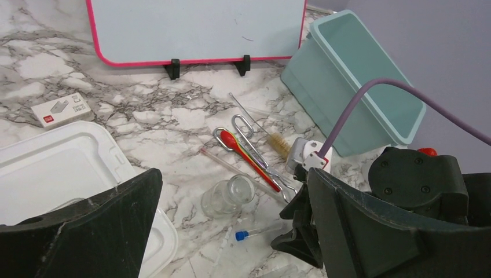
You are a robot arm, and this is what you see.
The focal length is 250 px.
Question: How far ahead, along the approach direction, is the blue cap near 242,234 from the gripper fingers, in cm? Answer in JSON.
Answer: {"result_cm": 5.3}

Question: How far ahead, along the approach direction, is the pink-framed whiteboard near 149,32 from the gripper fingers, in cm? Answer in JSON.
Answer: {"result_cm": 28.8}

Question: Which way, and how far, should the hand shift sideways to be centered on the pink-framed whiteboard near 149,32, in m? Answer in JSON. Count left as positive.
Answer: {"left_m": 0.140}

